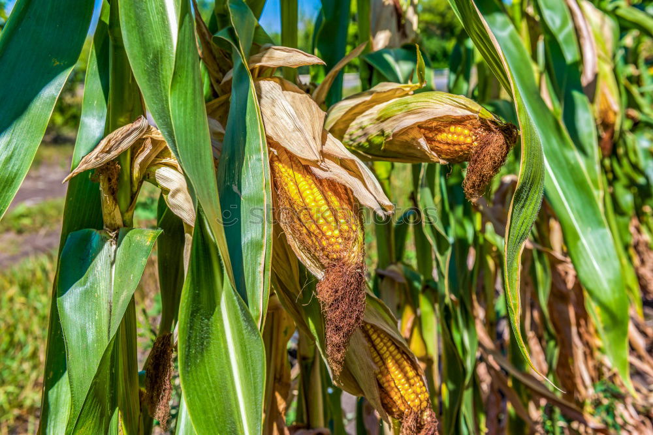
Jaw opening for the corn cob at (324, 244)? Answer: 5.5 cm
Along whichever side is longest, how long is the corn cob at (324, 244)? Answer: 18.3 cm
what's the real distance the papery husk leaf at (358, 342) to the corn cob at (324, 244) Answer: 12.2 cm
